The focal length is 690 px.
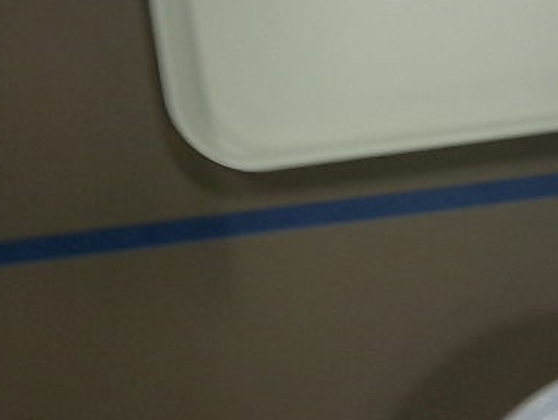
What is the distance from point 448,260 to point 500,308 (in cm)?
2.8

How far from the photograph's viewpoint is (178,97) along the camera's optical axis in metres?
0.286

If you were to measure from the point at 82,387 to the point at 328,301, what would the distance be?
0.340ft

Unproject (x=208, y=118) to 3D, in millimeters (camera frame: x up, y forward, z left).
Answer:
(39, 299, 31)

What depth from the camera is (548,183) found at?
0.288 m

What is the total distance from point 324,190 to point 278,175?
20mm

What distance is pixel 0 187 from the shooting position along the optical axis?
0.289 m

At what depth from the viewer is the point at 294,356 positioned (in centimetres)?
28.3

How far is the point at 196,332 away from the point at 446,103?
5.60 inches

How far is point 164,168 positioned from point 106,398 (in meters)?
0.094

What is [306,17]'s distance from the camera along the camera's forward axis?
29.7 cm

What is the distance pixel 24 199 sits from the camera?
0.288 m

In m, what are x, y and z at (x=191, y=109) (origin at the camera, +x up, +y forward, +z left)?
(0.043, 0.296, 0.037)

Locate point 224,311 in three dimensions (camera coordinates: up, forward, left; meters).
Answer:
(-0.041, 0.285, 0.022)

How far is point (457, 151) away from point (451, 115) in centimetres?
2.1

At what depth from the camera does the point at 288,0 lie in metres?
0.298

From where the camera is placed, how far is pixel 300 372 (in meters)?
0.283

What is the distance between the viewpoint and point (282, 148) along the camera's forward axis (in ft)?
0.973
